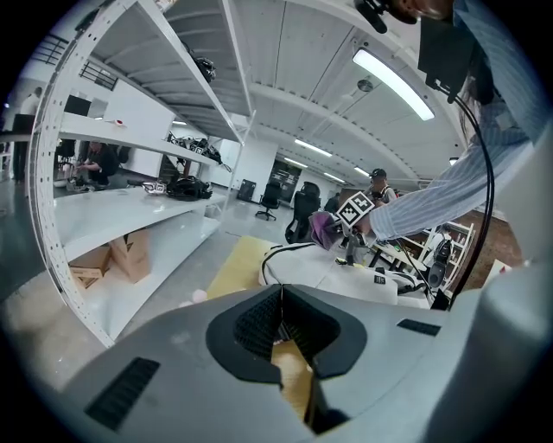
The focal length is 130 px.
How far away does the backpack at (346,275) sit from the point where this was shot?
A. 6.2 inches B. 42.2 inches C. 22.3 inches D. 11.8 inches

D

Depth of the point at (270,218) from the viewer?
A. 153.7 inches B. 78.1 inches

A

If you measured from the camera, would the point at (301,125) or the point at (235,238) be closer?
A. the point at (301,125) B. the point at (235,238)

B

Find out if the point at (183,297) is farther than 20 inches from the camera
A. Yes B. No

A

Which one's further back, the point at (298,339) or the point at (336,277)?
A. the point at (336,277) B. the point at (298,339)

A

